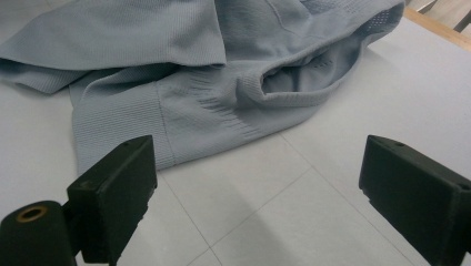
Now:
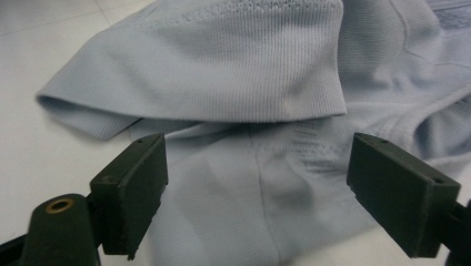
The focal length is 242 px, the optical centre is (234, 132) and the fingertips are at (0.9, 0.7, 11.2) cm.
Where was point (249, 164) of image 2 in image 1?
[152, 96]
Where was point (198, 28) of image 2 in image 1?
[114, 5]
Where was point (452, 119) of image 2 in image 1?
[316, 75]
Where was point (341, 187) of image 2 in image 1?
[227, 118]
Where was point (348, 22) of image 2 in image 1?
[228, 4]
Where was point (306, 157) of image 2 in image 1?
[200, 98]
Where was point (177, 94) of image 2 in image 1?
[100, 51]
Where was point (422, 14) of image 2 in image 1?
[287, 1]
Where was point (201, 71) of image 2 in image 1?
[117, 34]
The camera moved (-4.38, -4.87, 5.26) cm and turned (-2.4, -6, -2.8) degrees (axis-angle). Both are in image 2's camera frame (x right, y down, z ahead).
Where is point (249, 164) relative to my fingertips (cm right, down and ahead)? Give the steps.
Match in image 1: (152, 96)
Lens distortion: small
Corrected for the turn = (152, 96) rotated by (2.4, 6, 2.8) degrees = (181, 83)
Shift in y = 83 - 164 = -81 px
Pixels from centre = 83 - 132 = -49 px
Depth = (focal length * move down - pixels from centre * move ahead) / shift = (242 * (-4.87) - (-49) * 5.26) / (-81) = (-1178.54 - (-257.74)) / (-81) = -920.8 / (-81) = 11.4 cm
Right of the camera = (x - centre x) * depth / focal length = (249 - 234) * 11.4 / 242 = 0.7 cm
Down from the camera = (y - centre y) * depth / focal length = (164 - 132) * 11.4 / 242 = 1.5 cm
Offset = (right, down, depth) - fingertips = (0.7, 1.5, 11.4) - (0.9, 0.7, 11.2) = (-0.2, 0.8, 0.2) cm
Would closing now pinch that exact spot? yes
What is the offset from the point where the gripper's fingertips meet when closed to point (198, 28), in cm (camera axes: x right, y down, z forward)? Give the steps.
Match in image 1: (114, 5)
Lens distortion: small
Corrected for the turn = (114, 5) rotated by (2.4, 6, 2.8) degrees = (148, -7)
Shift in x = 148 - 198 = -50 px
Pixels from centre = 148 - 234 = -86 px
Depth = (focal length * move right - pixels from centre * move ahead) / shift = (242 * (-4.38) - (-86) * 5.26) / (-50) = (-1059.96 - (-452.36)) / (-50) = -607.6 / (-50) = 12.2 cm
Right of the camera = (x - centre x) * depth / focal length = (198 - 234) * 12.2 / 242 = -1.8 cm
Down from the camera = (y - centre y) * depth / focal length = (28 - 132) * 12.2 / 242 = -5.2 cm
Offset = (right, down, depth) - fingertips = (-1.8, -5.2, 12.2) - (0.9, 0.7, 11.2) = (-2.7, -5.9, 1.0) cm
Would closing now pinch that exact spot? no
